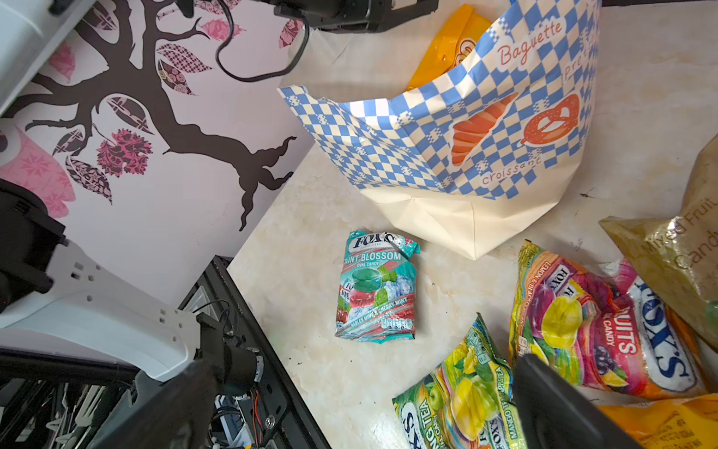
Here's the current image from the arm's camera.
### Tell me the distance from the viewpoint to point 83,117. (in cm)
52 cm.

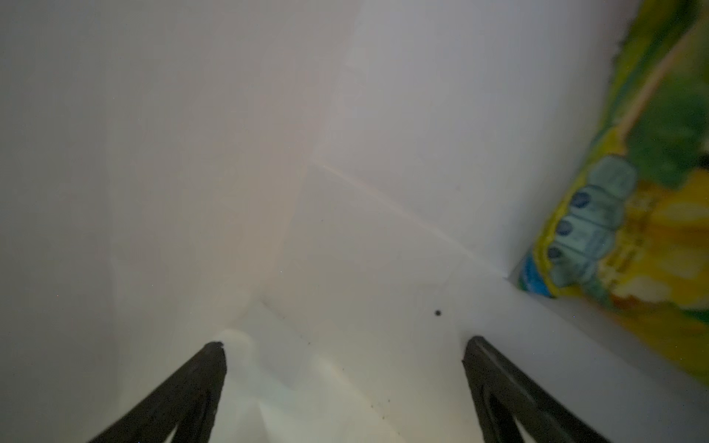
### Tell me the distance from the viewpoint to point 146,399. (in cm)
7 cm.

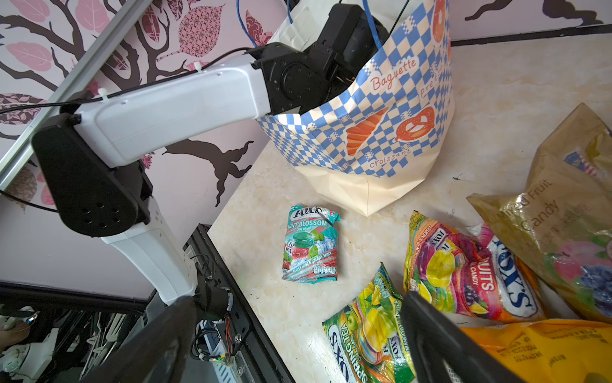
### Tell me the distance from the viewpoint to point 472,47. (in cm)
46 cm.

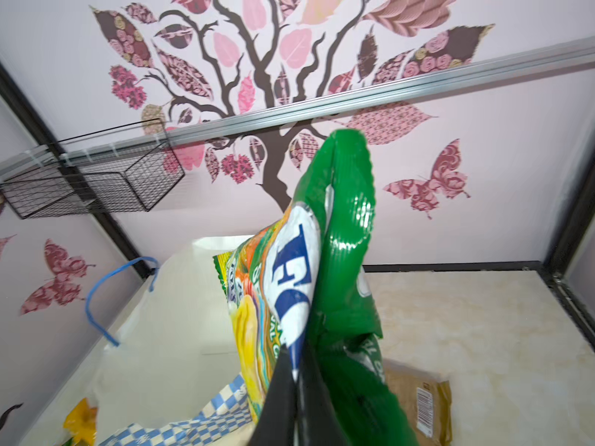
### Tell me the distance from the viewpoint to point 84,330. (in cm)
74 cm.

